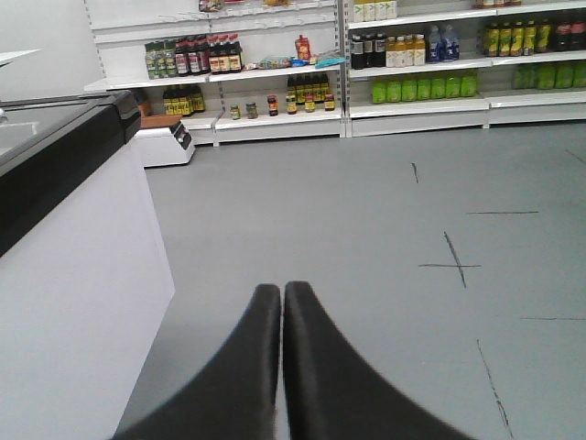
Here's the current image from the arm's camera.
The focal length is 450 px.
Judging by depth only, is the point at (525, 31) nearer to the viewer than the point at (476, 225)? True or false?
false

Pick the nearer of the point at (340, 312) and the point at (284, 128).
point at (340, 312)

Next, the distance between the point at (38, 346) and the point at (340, 312). [feet]
3.5

Which is closest to the camera between the point at (313, 260) and the point at (38, 346)?
point at (38, 346)

camera to the point at (396, 99) distance pls
[feet]
10.6

Give an estimate of the distance between the point at (313, 260) and the point at (476, 225). [feet]
2.4

